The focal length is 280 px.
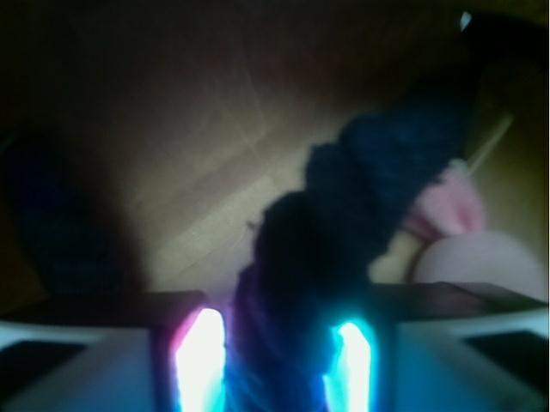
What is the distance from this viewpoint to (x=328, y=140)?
110 millimetres

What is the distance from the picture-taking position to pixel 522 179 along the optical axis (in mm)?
105

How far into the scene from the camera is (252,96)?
4.11 inches

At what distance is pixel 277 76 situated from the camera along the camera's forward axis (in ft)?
0.34

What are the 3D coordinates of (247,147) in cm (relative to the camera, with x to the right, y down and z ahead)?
(-0.5, -2.3, 10.4)

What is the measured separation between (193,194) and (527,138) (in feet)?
0.45

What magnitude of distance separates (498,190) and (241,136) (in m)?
0.10

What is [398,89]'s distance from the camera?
0.11 m

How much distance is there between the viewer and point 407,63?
0.355ft

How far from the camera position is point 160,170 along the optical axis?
0.336 ft

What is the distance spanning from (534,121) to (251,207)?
4.75 inches

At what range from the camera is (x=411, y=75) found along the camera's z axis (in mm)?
110

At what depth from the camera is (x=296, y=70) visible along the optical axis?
10.4 centimetres

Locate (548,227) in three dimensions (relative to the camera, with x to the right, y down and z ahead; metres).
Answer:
(0.116, 0.007, 0.102)

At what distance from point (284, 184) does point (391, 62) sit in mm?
65

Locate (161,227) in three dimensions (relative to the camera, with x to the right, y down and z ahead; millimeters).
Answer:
(-37, 7, 103)

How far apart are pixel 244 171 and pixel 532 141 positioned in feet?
0.39
